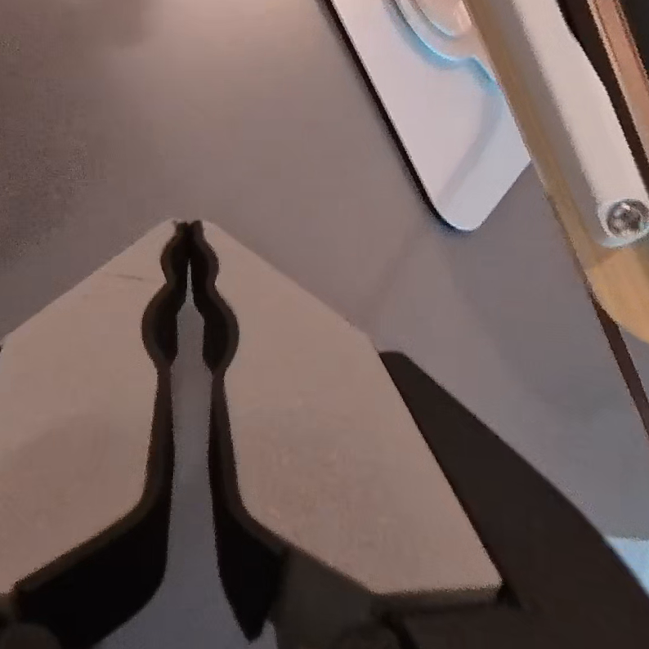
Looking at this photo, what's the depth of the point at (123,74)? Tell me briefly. The camera sees the point at (123,74) at a depth of 19.8 centimeters.
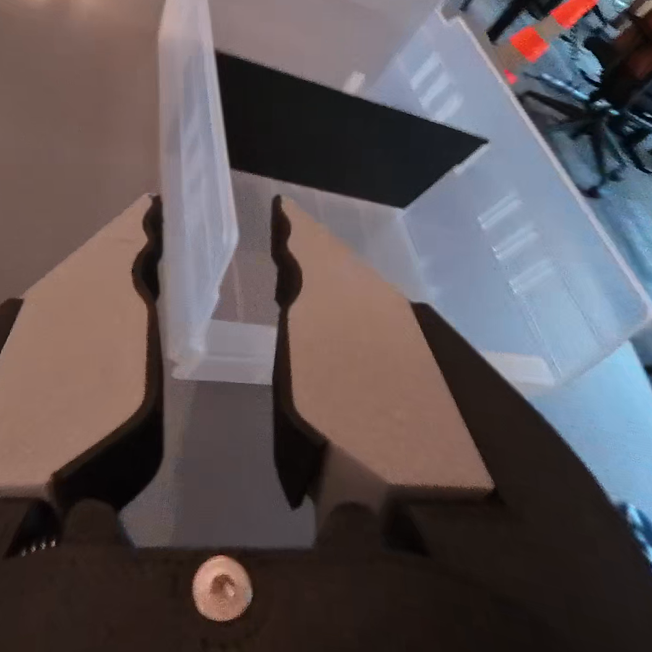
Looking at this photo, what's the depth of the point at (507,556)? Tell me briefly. The camera sees the point at (507,556) at a depth of 6.7 centimeters.
